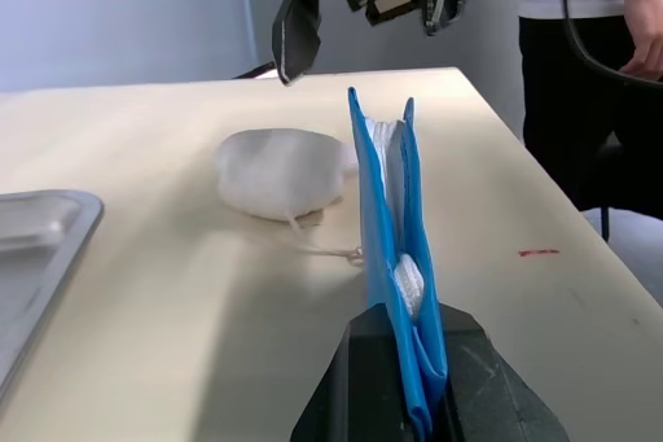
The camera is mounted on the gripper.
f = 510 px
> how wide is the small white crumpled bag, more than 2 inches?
Yes
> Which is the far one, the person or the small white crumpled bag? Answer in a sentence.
From the camera's viewpoint, the farther of the person and the small white crumpled bag is the person.
